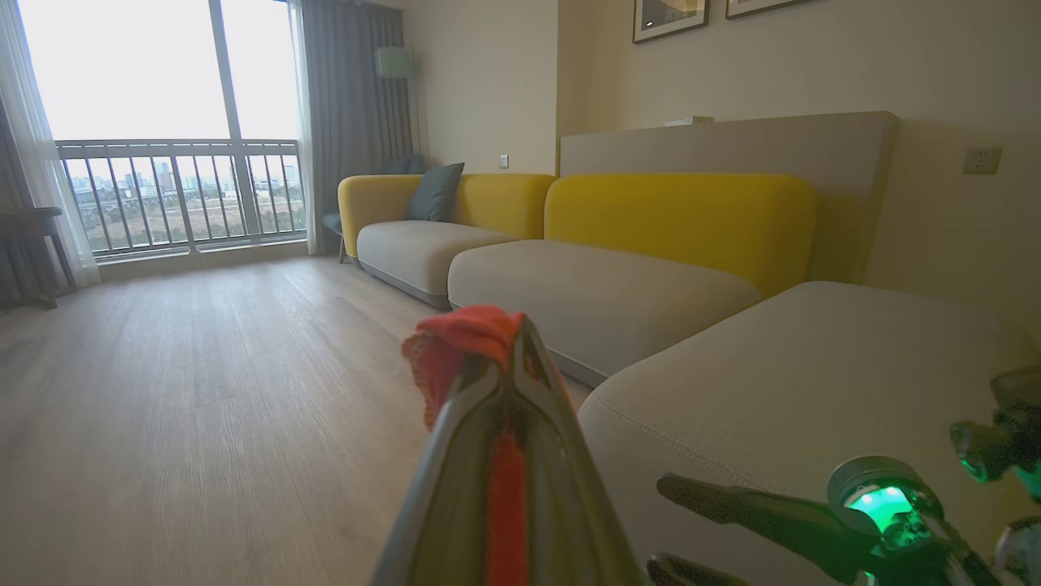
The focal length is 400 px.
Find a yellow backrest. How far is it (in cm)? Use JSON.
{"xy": [725, 222], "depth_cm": 137.7}
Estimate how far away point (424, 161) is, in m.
3.468
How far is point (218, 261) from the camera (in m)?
3.047
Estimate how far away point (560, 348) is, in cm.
130.2
